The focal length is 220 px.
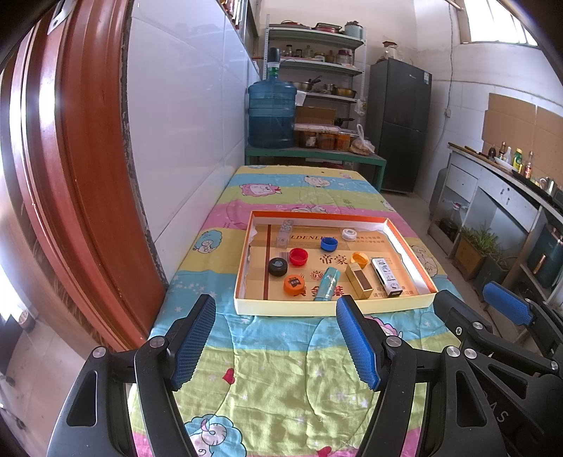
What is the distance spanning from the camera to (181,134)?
0.310 meters

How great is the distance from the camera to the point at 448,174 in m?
1.169

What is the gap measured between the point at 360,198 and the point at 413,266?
1.063 feet

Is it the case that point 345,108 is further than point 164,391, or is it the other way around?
point 345,108

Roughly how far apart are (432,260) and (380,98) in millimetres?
2027

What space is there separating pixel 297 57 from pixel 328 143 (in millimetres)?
1352

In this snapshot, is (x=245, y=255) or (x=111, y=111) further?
(x=245, y=255)

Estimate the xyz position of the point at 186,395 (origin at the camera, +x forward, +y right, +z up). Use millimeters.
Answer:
(171, -96, -164)

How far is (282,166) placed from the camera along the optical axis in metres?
0.838

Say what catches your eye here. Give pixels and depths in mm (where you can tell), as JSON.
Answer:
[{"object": "red cap", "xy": [298, 256], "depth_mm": 359}, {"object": "teal tube", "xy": [326, 283], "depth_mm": 302}, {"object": "blue cap", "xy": [329, 243], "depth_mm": 388}, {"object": "clear plastic case", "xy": [285, 233]}, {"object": "black cap", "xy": [278, 266], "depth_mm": 325}, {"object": "shallow cardboard tray", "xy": [330, 307], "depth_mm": 257}]

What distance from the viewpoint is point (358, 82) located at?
174.5cm

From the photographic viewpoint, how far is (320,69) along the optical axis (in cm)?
173.6

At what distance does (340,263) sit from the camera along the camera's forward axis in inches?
13.95

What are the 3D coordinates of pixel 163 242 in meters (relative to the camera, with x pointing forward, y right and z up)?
(0.286, -0.167, -0.003)

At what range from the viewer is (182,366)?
6.5cm

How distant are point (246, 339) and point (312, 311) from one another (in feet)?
0.293

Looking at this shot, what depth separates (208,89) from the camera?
400mm

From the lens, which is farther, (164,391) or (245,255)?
(245,255)
